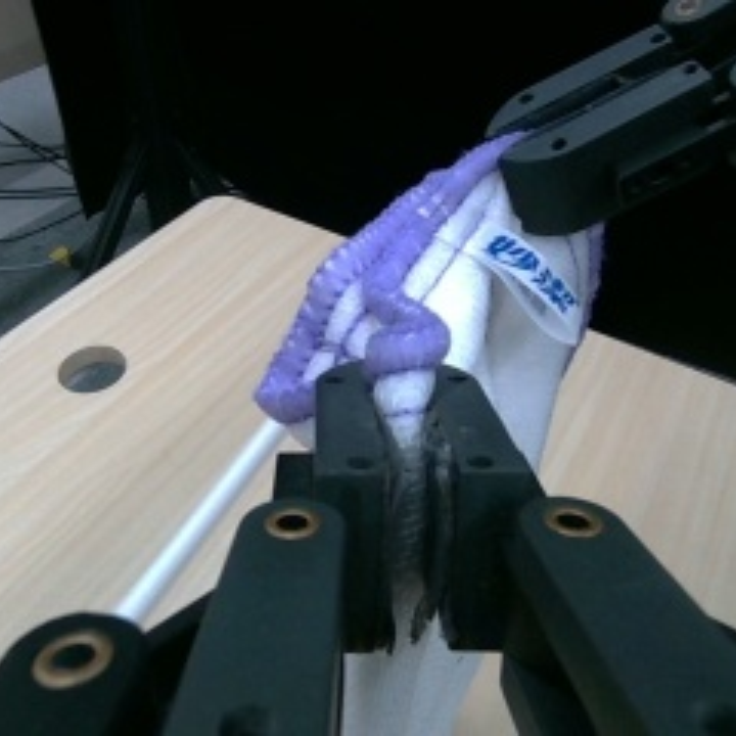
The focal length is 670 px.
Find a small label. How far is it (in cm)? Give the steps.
Pixel: (538, 274)
Opposite edges: (492, 224), (581, 313)
Size in the image = √((581 − 492)² + (313 − 224)²) = 126 px
Real size ≈ 2.5 cm
Depth = focal length × real size / size in the image = 670 × 2.5 / 126 = 13.3 cm
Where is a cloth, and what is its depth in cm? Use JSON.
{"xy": [443, 289], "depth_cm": 11.2}
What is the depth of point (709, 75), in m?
0.119
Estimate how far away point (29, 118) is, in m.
2.016
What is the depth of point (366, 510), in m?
0.075
